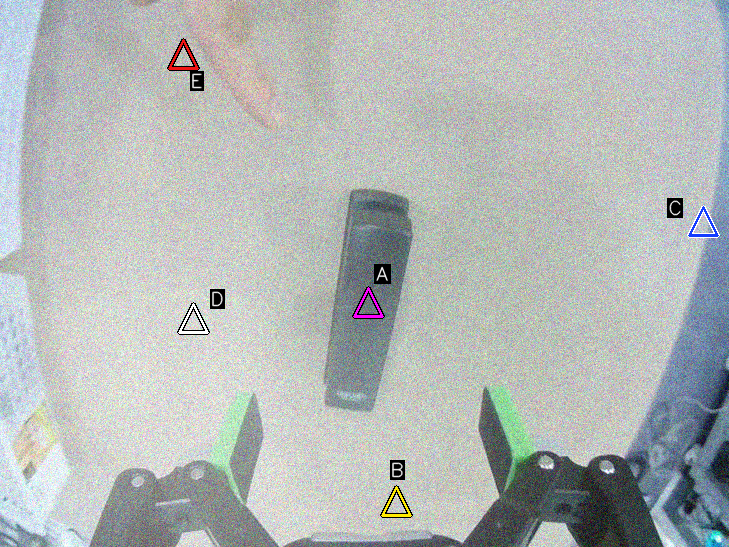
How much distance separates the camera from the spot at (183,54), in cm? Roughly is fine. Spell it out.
Twenty centimetres.
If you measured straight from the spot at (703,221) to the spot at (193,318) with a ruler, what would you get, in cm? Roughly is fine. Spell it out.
Thirty-six centimetres.
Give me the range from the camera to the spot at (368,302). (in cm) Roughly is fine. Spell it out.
Nineteen centimetres.
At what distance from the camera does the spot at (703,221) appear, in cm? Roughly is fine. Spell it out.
Twenty-three centimetres.
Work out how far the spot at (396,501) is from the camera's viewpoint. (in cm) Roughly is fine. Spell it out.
Twenty-nine centimetres.
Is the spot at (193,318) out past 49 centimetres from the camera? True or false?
False.
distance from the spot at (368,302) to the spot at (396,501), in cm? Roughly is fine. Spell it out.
Nineteen centimetres.
